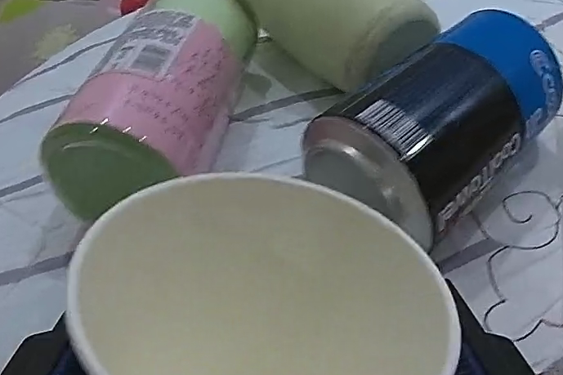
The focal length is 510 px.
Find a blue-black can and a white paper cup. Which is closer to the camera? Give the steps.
Blue-black can: at (422, 141), depth ≈ 15.9 cm
White paper cup: at (263, 333), depth ≈ 12.0 cm
Compare the depths: 12.0 < 15.9
Closer to the camera: white paper cup
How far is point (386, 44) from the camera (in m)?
0.233
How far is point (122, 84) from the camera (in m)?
0.192
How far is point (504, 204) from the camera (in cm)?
20.3
